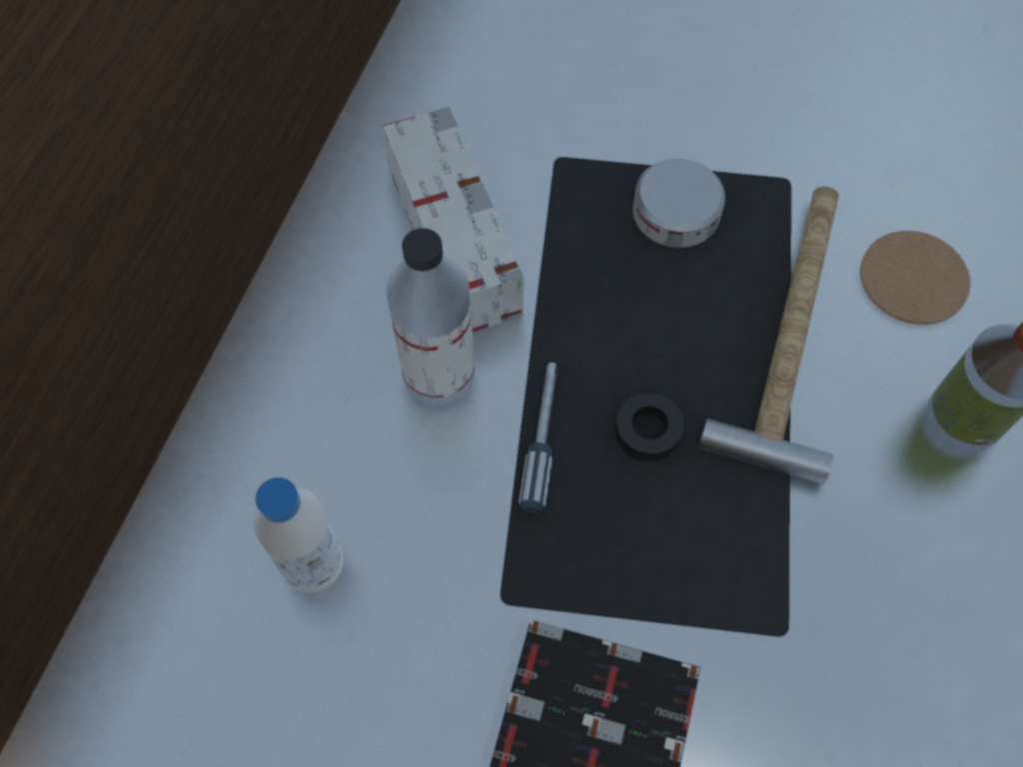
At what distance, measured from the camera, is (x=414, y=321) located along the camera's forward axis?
2.797 ft

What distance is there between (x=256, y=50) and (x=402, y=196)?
336mm

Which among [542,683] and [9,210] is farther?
[9,210]

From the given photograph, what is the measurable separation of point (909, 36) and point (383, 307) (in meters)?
0.641

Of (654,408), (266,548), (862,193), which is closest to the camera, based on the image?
(266,548)

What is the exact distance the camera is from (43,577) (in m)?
1.150

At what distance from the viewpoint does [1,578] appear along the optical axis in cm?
107.3

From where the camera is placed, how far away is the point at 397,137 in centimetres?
102.8

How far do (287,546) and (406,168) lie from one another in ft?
1.262

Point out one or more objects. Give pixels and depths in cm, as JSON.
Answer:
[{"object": "bottle", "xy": [432, 320], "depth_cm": 85.1}, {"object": "coaster", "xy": [915, 277], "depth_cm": 103.8}]

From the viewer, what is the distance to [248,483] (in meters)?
0.949

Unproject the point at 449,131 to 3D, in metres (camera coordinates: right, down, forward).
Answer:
(-0.059, -0.237, 1.031)

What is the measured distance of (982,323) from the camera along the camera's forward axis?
1021 mm

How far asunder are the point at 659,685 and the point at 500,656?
0.129 metres

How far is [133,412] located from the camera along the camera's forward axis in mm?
1232

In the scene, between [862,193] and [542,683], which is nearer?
[542,683]

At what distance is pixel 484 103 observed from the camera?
44.72 inches

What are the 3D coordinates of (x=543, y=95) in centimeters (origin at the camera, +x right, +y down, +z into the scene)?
(3.4, -29.9, 114.1)
